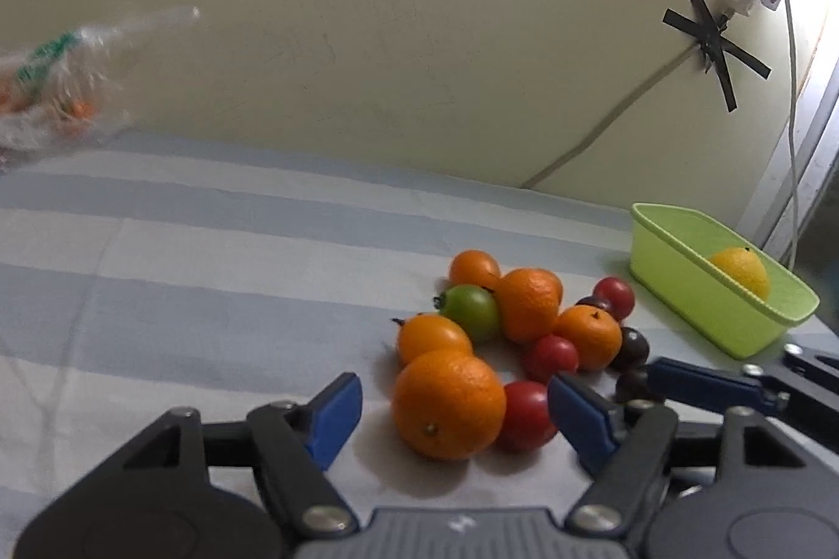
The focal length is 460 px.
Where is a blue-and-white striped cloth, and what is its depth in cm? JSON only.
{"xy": [141, 276], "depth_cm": 18.8}
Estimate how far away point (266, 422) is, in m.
0.090
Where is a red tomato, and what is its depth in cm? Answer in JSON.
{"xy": [527, 428], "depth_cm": 17.1}
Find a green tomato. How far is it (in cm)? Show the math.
Pixel: (468, 306)
Opposite edges: (449, 289), (498, 333)
Size in the image = sqrt((498 - 449)**2 + (333 - 289)**2) = 66 px
Actual size ~ 3.3 cm
Distance from the camera = focal length * actual size / size in the image = 460 * 3.3 / 66 = 23.0 cm
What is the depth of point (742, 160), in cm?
59.3
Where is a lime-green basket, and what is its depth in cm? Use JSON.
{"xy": [673, 242], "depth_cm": 31.4}
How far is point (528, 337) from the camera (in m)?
0.223
